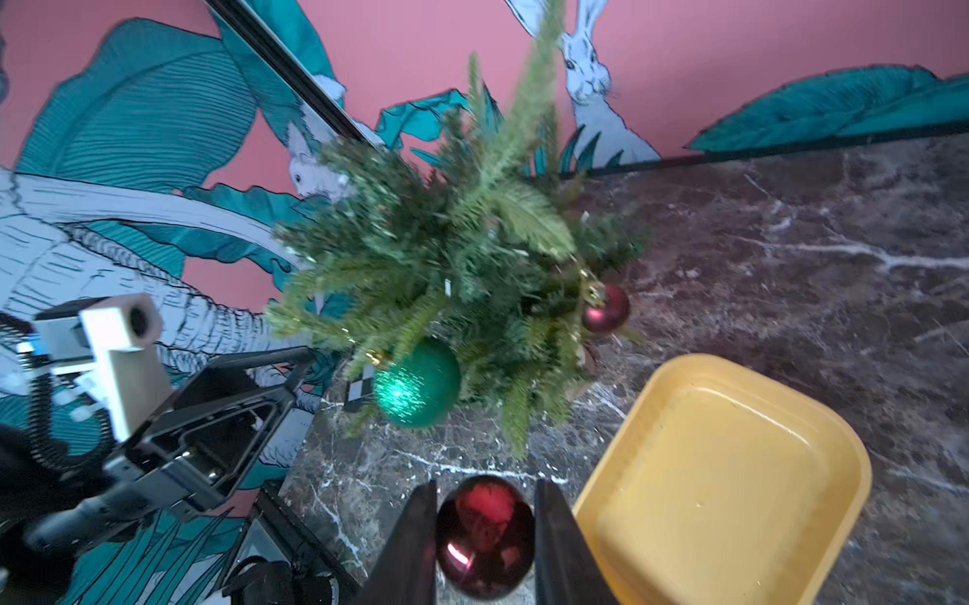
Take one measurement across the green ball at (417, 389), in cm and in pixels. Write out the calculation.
Actual size ~ 5.3 cm
Opposite edges: (385, 415), (456, 360)
Size in pixels = sqrt((456 - 385)**2 + (415 - 360)**2) = 90 px
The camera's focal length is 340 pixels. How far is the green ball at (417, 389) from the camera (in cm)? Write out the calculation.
Depth = focal length * actual size / size in pixels = 340 * 5.3 / 90 = 20.0 cm
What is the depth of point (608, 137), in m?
0.561
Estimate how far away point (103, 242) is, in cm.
50.6
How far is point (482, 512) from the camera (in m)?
0.088
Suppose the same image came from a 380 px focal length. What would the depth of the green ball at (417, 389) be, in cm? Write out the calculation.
Depth = focal length * actual size / size in pixels = 380 * 5.3 / 90 = 22.4 cm
